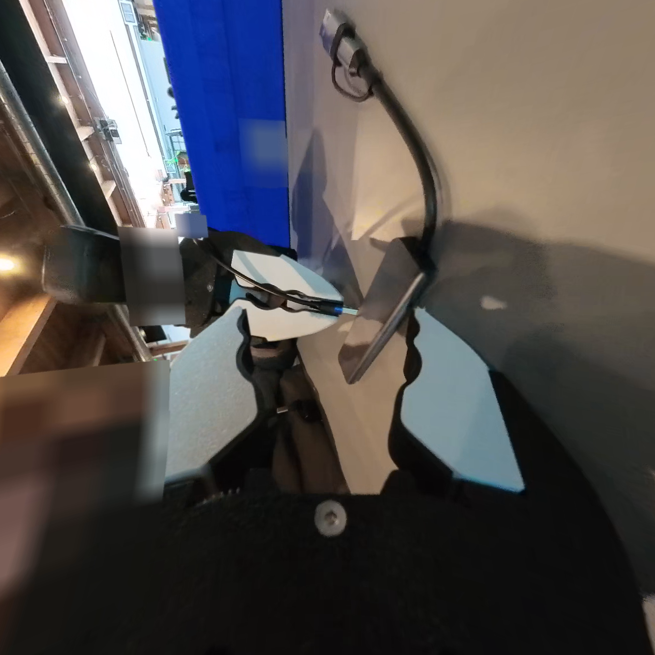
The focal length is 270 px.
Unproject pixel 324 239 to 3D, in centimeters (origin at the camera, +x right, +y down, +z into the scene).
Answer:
(-0.3, -8.0, 25.2)

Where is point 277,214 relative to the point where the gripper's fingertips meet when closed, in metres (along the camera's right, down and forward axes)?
(-0.063, -0.131, 0.197)

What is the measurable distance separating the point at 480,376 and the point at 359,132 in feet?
0.513

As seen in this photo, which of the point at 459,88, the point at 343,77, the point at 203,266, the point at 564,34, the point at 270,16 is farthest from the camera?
the point at 270,16

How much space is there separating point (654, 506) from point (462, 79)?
140mm

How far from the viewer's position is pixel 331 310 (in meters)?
0.192

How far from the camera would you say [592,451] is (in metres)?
0.080

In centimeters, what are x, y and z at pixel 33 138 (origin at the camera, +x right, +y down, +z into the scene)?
(-364.8, -234.8, 341.1)

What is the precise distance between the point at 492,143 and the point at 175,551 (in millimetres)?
134

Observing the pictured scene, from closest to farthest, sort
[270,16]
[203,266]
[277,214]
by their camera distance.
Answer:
[203,266] → [270,16] → [277,214]

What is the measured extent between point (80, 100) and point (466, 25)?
7.299 metres

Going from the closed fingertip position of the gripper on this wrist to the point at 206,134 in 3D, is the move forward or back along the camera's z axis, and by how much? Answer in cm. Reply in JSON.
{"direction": "forward", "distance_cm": 12.3}

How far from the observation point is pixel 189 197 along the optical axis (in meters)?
4.535

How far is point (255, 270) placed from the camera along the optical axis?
0.207 m

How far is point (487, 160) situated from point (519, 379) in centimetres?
7.7

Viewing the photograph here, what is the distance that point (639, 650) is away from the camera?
0.130ft

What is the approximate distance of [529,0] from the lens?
0.244 ft

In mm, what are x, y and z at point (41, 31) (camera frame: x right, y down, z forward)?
(-4410, -4552, 4232)

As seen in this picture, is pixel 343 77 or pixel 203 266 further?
pixel 203 266

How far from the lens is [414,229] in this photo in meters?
0.135

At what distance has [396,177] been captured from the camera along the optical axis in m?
0.140

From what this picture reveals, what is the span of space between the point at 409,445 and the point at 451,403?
1.8cm

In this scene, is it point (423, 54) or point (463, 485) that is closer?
point (463, 485)

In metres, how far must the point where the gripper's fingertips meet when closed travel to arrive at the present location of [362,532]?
0.106

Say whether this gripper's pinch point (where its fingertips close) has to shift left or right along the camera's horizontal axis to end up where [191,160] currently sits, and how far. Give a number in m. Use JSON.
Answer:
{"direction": "left", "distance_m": 0.135}

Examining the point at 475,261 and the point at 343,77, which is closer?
the point at 475,261

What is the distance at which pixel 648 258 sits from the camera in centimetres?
6.2
